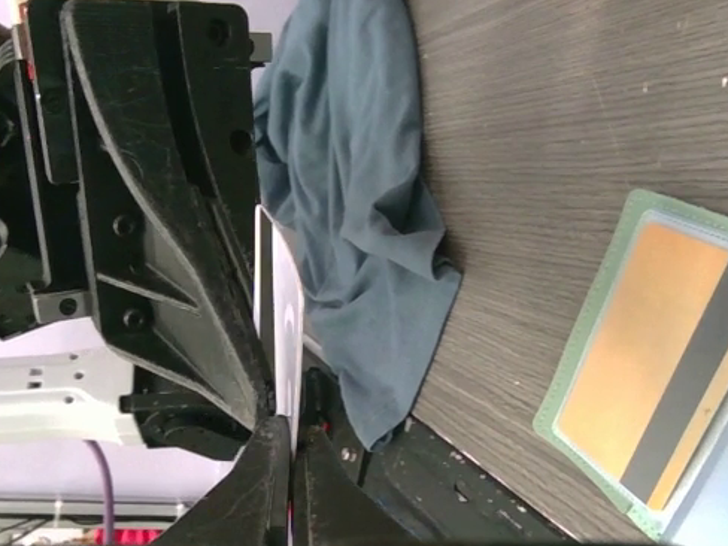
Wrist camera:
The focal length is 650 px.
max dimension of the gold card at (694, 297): 9 centimetres.
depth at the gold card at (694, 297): 20 centimetres.
